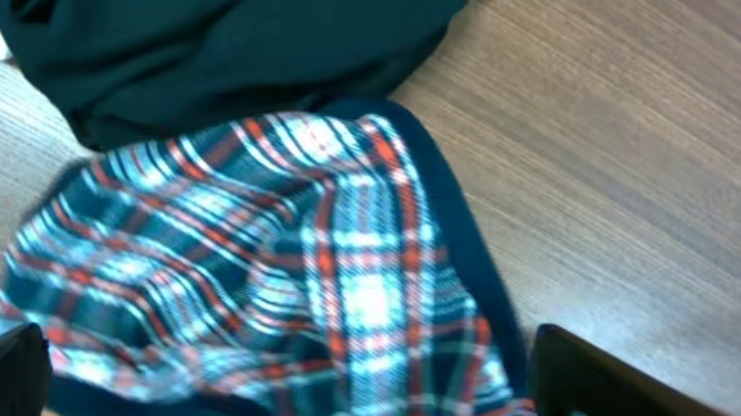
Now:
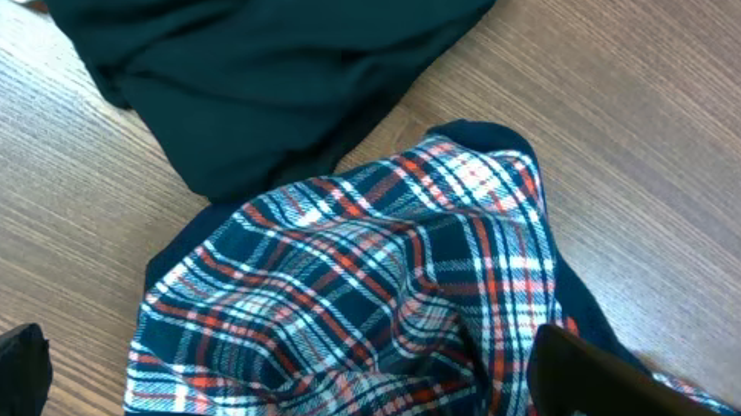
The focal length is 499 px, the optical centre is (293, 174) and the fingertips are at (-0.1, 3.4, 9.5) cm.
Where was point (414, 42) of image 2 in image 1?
[360, 74]
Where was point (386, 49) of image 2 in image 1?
[330, 82]
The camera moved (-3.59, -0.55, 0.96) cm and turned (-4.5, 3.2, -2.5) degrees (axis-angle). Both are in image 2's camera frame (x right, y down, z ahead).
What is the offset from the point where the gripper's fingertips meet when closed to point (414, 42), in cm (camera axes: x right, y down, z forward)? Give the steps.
In image 1: (360, 74)
Lens distortion: small
With the camera's turn undone = (360, 74) rotated by (4.5, -3.2, 2.5) degrees = (338, 36)
Parallax in x = 338 - 414 = -76 px
Pixels from centre = 338 - 293 = 45 px
Depth = (focal length × move right - pixels from centre × move ahead) / parallax = (499 × (-3.59) - 45 × 0.96) / (-76) = (-1791.41 - 43.2) / (-76) = -1834.61 / (-76) = 24.1 cm
Right of the camera = (x - centre x) × depth / focal length = (414 - 293) × 24.1 / 499 = 5.8 cm
Down from the camera = (y - centre y) × depth / focal length = (42 - 174) × 24.1 / 499 = -6.4 cm
Offset = (right, down, depth) - fingertips = (5.8, -6.4, 24.1) - (-0.1, 3.4, 9.5) = (5.9, -9.8, 14.6) cm
Between the fingers? no
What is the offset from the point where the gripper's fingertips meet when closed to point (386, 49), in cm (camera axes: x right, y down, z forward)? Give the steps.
In image 1: (330, 82)
Lens distortion: small
With the camera's turn undone = (330, 82) rotated by (4.5, -3.2, 2.5) degrees = (307, 42)
Parallax in x = 307 - 386 = -79 px
Pixels from centre = 307 - 293 = 14 px
Depth = (focal length × move right - pixels from centre × move ahead) / parallax = (499 × (-3.59) - 14 × 0.96) / (-79) = (-1791.41 - 13.44) / (-79) = -1804.85 / (-79) = 22.8 cm
Right of the camera = (x - centre x) × depth / focal length = (386 - 293) × 22.8 / 499 = 4.2 cm
Down from the camera = (y - centre y) × depth / focal length = (49 - 174) × 22.8 / 499 = -5.7 cm
Offset = (right, down, depth) - fingertips = (4.2, -5.7, 22.8) - (-0.1, 3.4, 9.5) = (4.3, -9.1, 13.3) cm
Between the fingers? no
